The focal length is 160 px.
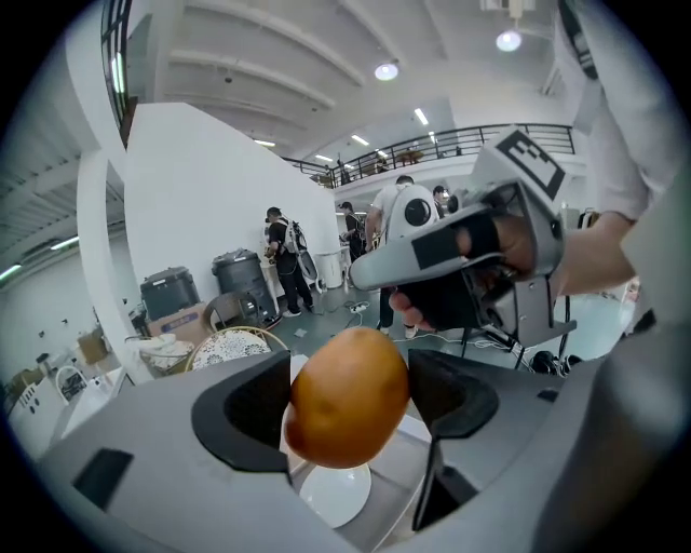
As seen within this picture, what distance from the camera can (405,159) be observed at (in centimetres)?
457.5

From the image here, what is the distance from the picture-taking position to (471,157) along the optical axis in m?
3.103

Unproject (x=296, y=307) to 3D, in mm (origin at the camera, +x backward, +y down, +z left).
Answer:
(-2328, 482, 782)

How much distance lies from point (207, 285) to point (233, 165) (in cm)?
188.4

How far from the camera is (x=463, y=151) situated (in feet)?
11.417

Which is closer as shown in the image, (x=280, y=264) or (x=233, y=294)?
(x=233, y=294)

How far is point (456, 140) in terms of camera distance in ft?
11.821

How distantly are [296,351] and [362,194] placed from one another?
544.7 centimetres

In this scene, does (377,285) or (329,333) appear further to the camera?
(329,333)

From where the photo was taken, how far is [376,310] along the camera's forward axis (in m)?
2.293

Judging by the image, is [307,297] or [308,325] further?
[307,297]

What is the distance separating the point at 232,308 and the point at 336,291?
1994mm

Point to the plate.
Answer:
(336, 494)

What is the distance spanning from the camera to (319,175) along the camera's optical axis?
5354 mm

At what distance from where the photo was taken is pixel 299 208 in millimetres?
3116

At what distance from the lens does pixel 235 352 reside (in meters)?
0.652

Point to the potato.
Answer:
[346, 399]

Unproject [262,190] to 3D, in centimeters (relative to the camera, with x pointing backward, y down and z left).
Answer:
(-244.7, -145.4, 148.8)

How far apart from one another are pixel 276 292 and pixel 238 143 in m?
2.684
